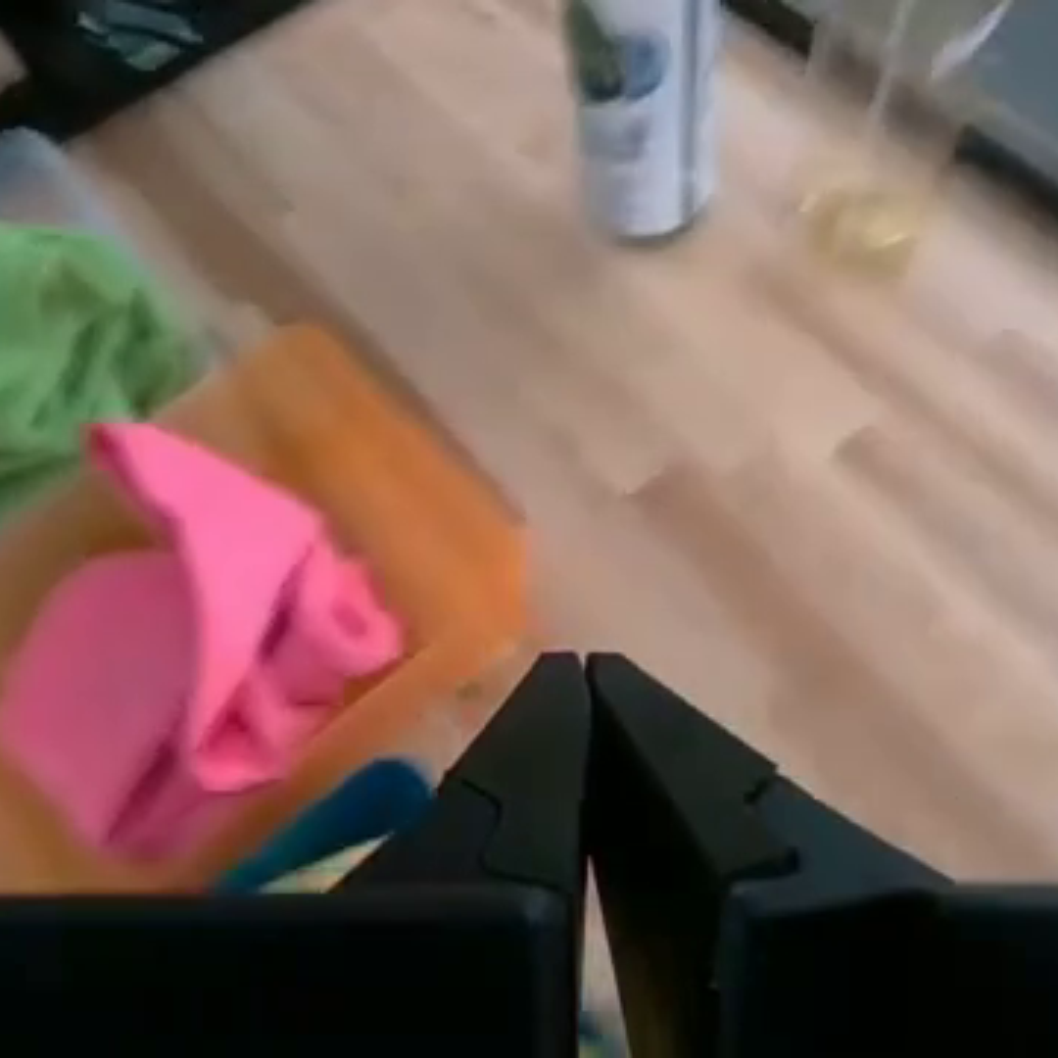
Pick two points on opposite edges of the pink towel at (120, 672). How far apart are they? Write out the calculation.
Real size ~ 16.8 cm
Endpoints: (28, 770), (287, 498)
Size in pixels = sqrt((287 - 28)**2 + (770 - 498)**2) = 376 px
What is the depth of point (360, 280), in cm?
57.0
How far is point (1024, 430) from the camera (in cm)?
45.6
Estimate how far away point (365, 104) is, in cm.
64.3
